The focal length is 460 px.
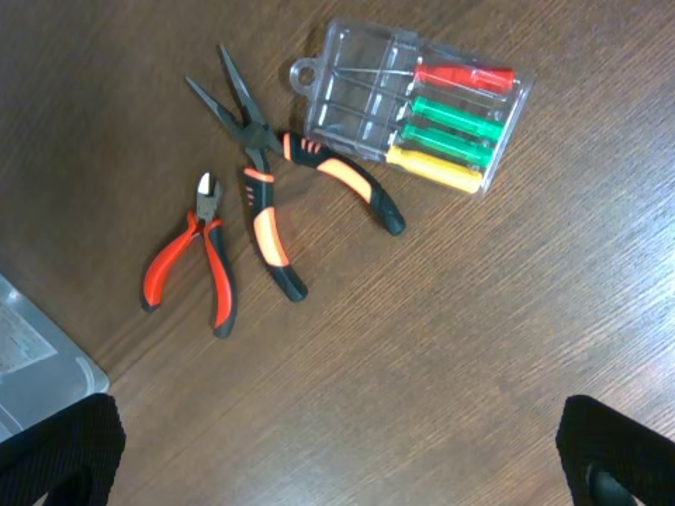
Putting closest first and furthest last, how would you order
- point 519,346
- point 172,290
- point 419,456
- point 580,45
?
point 580,45
point 519,346
point 419,456
point 172,290

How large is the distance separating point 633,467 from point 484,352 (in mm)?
225

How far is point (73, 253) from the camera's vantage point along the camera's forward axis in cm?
34.6

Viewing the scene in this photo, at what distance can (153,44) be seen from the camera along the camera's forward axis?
0.303 metres

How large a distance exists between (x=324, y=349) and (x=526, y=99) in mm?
201

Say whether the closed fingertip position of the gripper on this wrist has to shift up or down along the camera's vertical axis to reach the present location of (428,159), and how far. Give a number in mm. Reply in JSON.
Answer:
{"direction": "up", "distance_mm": 87}

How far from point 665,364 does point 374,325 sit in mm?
174

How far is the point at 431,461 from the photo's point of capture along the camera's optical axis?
31.1 cm

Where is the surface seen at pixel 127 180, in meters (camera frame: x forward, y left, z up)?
(0.325, 0.150, 0.052)

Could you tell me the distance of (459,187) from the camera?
0.256 meters

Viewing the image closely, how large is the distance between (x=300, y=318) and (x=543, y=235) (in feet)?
0.536

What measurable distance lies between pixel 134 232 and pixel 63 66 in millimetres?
127

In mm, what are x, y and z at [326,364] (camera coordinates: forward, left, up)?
(315, 7, -77)

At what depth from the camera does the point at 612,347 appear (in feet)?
0.892

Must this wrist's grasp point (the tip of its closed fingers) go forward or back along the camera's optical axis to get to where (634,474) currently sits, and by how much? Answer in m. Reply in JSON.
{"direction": "back", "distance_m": 0.024}

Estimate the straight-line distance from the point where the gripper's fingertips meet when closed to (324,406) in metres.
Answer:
0.239

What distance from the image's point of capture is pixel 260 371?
0.328 m

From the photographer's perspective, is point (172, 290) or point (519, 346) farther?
point (172, 290)

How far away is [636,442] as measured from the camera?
0.234 ft

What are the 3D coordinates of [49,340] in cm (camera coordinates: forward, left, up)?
(34.4, 21.8, -6.7)

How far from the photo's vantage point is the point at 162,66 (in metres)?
0.304

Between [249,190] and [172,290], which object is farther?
[172,290]

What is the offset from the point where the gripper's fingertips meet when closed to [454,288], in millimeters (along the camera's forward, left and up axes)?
(192, -74, 12)

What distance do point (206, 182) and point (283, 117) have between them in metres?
0.067

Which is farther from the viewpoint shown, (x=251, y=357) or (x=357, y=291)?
(x=251, y=357)

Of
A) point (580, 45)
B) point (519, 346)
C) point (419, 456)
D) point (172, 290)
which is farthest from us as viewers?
point (172, 290)

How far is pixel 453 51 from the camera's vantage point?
0.846 feet
